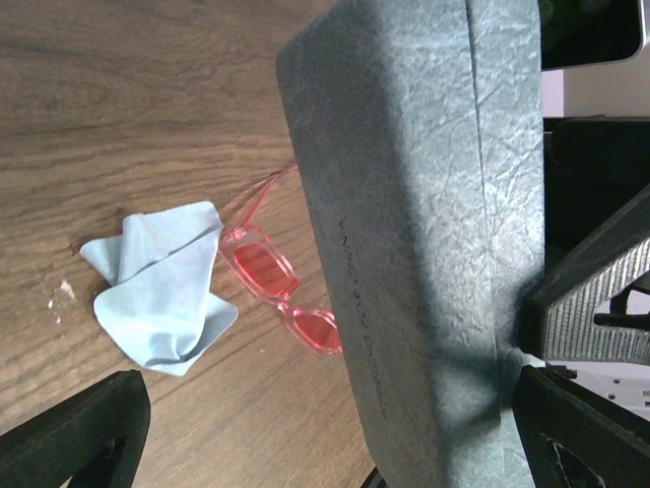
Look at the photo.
Robot, how far forward along the gripper's pointing direction is the cloth @ (158, 310) from your fingertips? No need to be exact. Reply in plain English.
13cm.
do i go right to grab the cloth @ (158, 310)? (Y/N)
N
